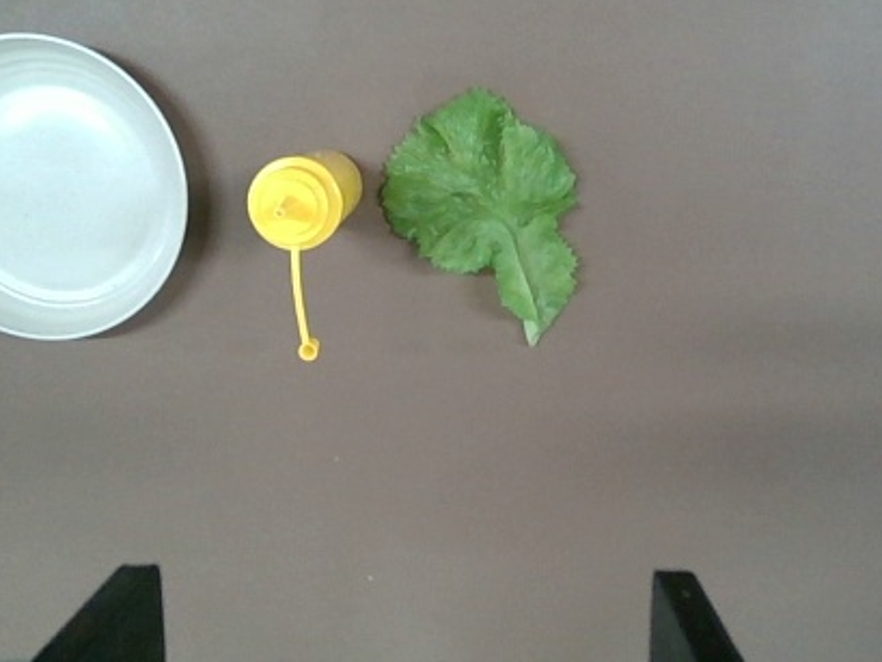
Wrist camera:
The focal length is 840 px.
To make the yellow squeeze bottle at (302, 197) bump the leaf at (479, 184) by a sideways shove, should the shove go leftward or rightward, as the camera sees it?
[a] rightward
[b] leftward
a
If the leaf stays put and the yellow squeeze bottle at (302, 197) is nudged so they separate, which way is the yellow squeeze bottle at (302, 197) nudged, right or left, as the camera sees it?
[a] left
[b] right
a
